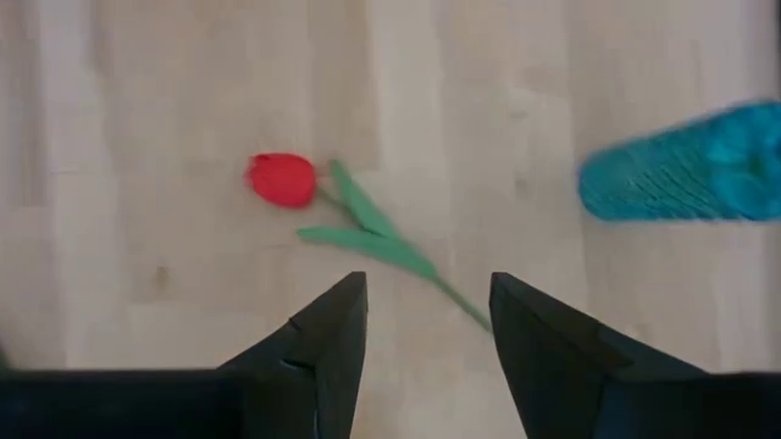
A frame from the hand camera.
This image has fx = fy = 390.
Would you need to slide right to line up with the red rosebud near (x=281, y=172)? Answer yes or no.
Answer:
No
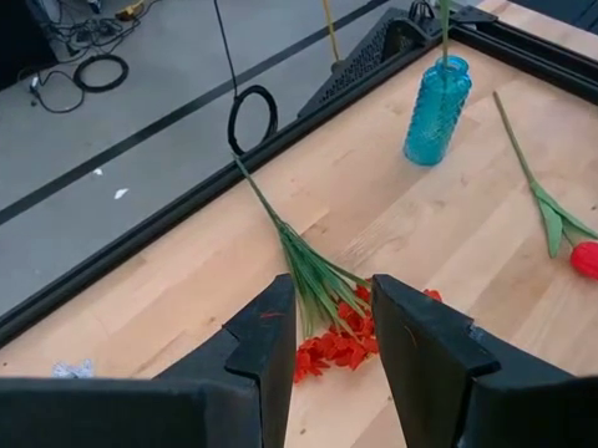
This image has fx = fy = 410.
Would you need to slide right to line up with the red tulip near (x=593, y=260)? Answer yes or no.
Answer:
Yes
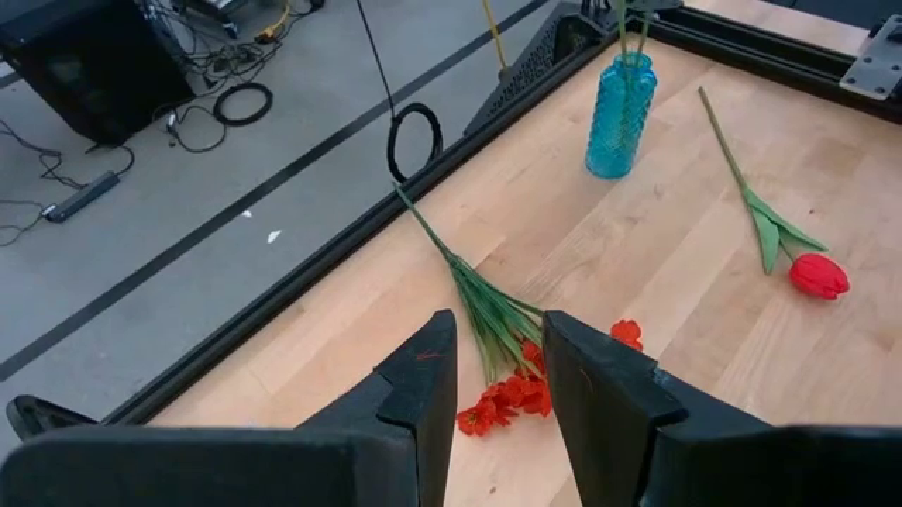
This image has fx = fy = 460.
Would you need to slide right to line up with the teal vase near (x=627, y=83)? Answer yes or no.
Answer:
Yes
